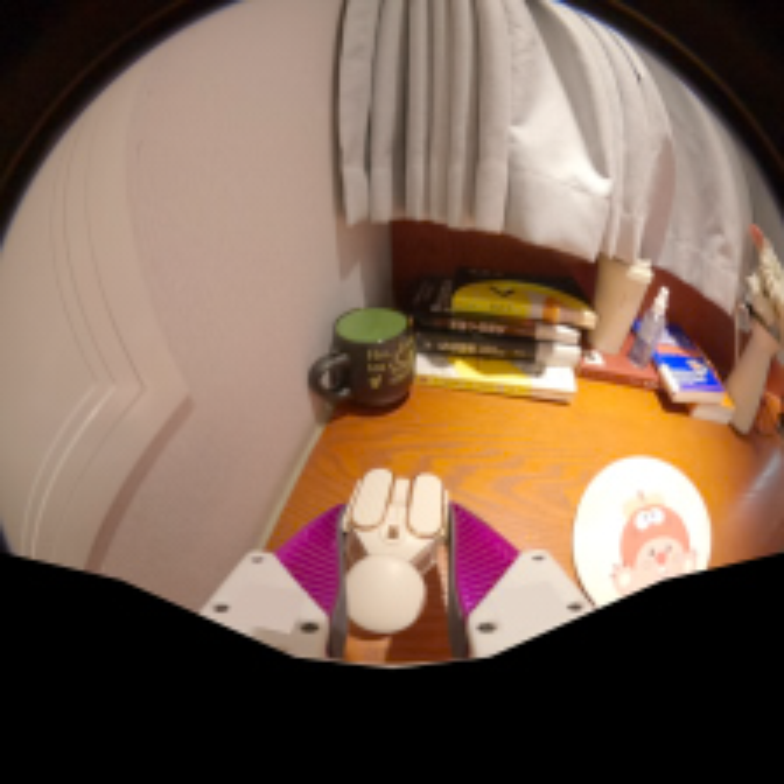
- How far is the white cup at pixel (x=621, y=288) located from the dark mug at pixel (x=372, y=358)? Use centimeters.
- 35.1 cm
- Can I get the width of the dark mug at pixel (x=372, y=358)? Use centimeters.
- 9.2 cm
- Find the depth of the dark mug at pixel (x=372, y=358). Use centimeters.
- 29.6 cm
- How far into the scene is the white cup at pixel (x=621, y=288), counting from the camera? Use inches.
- 12.3 in
